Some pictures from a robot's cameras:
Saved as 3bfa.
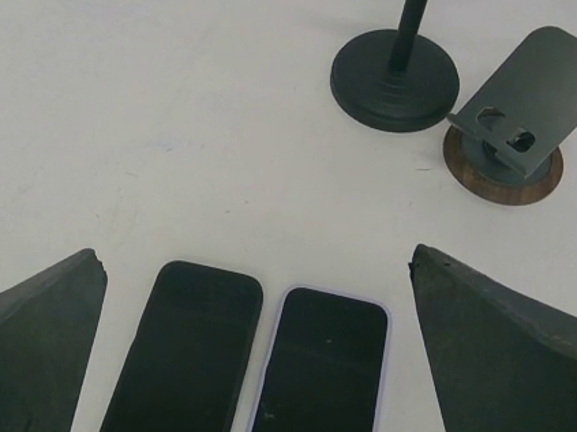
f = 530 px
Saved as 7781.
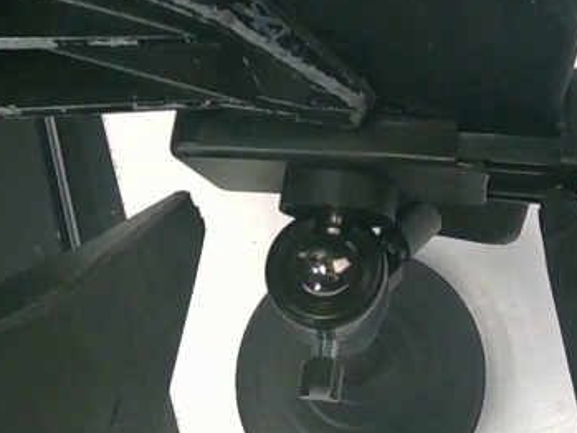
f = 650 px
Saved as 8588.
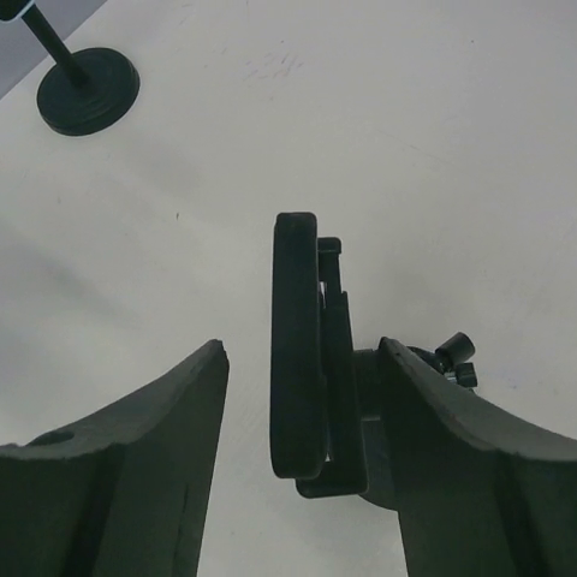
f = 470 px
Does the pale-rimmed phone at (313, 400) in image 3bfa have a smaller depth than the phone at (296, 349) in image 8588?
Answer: no
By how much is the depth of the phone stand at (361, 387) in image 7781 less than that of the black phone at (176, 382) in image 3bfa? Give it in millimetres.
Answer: 49 millimeters
